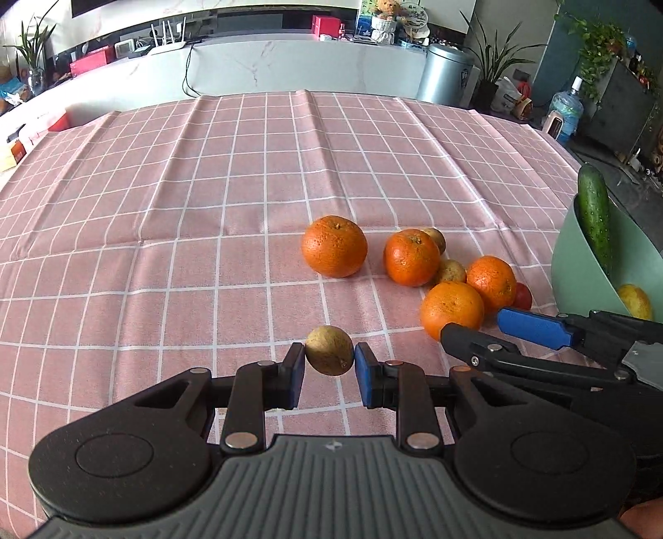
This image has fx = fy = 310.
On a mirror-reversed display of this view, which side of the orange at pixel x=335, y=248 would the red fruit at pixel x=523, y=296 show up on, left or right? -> Left
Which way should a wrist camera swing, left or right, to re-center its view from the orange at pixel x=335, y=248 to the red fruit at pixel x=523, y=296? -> Right
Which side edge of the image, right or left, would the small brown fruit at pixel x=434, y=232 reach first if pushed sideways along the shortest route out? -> Right
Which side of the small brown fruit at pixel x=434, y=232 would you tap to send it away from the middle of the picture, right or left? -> Left
